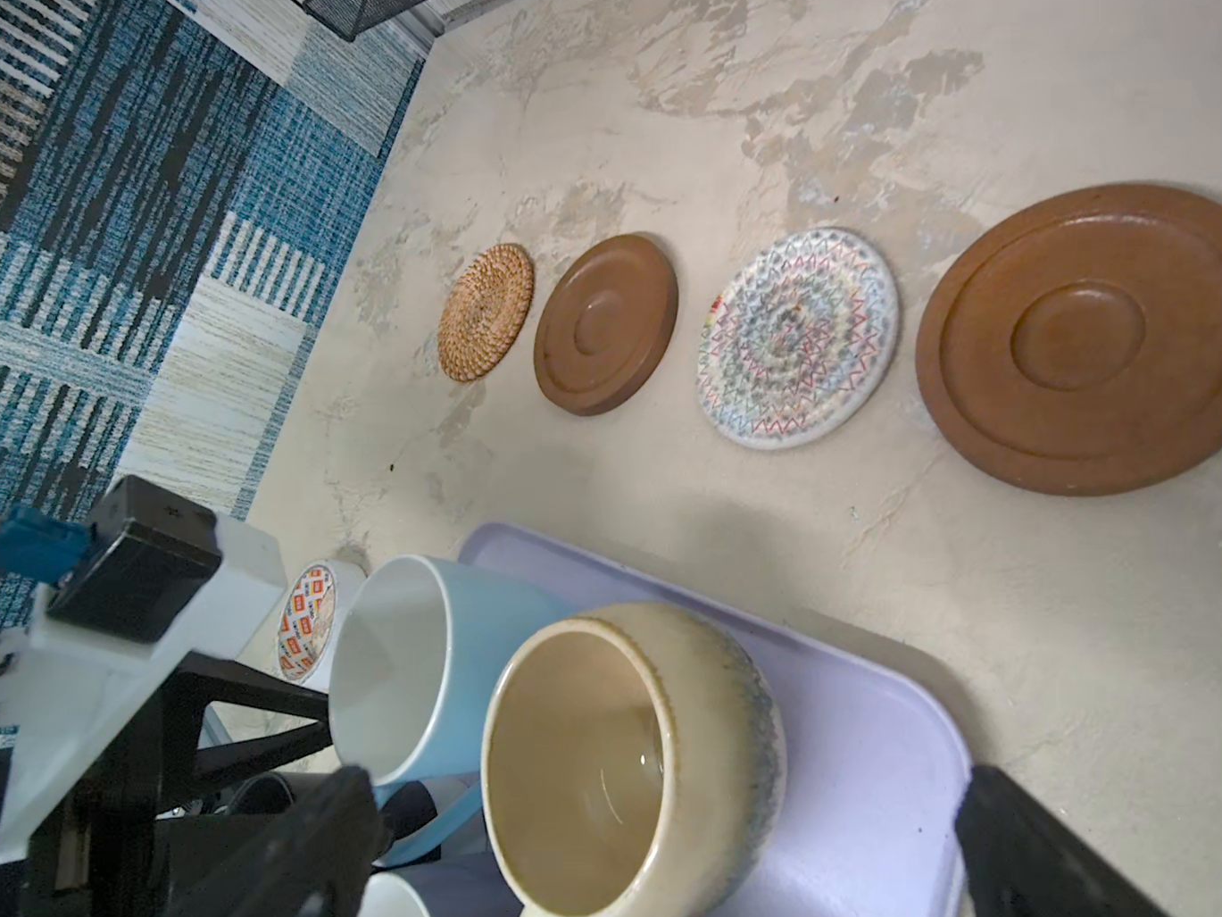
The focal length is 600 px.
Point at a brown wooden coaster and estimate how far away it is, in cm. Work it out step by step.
Location: (1102, 340)
Edges: (1057, 196), (1153, 483)
Apparent size = √((1153 - 1057)² + (483 - 196)²) = 303 px
True size ≈ 10.9 cm
Distance from the camera = focal length · true size / apparent size = 600 · 10.9 / 303 = 21.6 cm
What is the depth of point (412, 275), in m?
0.570
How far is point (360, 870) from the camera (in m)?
0.092
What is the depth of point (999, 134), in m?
0.267
